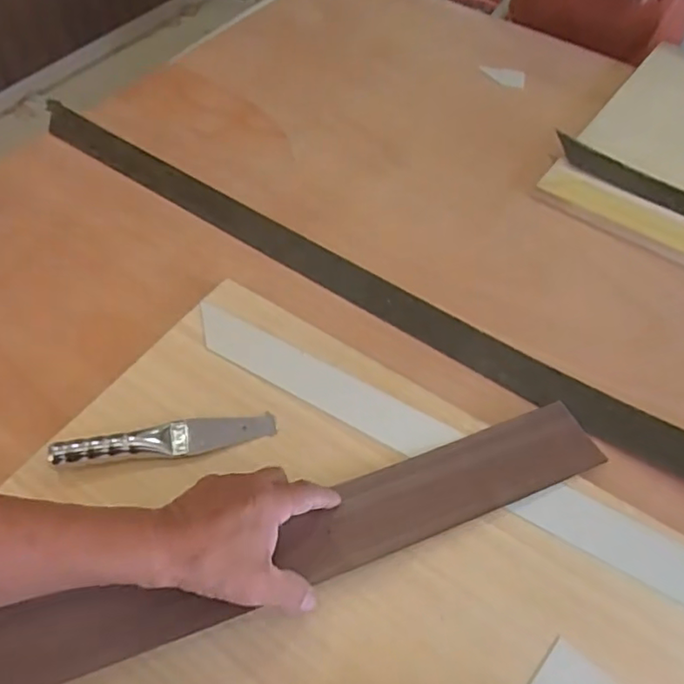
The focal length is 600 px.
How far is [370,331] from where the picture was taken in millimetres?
672

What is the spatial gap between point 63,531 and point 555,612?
1.229ft

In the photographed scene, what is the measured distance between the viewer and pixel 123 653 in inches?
16.33

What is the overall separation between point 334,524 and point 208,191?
1.576 feet

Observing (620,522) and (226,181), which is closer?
(620,522)

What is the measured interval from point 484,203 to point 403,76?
0.343m

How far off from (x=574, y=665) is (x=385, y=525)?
17.5 centimetres

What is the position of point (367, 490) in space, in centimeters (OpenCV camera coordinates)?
(2.3, 13.0, 52.7)

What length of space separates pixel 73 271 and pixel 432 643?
21.17 inches

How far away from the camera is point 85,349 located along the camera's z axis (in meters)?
0.649

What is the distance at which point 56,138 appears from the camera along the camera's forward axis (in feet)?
2.743

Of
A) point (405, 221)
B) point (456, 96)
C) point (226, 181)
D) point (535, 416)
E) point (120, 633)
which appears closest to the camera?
point (120, 633)

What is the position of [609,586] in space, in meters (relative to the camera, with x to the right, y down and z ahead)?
(0.220, 0.201, 0.493)

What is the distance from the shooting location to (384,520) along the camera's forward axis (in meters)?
0.507

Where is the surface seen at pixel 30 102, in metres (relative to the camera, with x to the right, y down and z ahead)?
(-1.029, -0.793, 1.983)

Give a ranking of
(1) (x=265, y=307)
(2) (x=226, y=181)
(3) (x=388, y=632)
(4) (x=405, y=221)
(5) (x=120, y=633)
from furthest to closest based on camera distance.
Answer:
1. (2) (x=226, y=181)
2. (4) (x=405, y=221)
3. (1) (x=265, y=307)
4. (3) (x=388, y=632)
5. (5) (x=120, y=633)

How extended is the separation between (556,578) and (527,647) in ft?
0.199

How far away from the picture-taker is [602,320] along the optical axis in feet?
2.207

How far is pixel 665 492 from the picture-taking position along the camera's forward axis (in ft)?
1.829

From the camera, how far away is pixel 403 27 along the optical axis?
0.987 m

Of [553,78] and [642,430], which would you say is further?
[553,78]

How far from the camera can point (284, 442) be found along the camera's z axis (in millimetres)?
564

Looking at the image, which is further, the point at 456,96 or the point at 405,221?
the point at 456,96
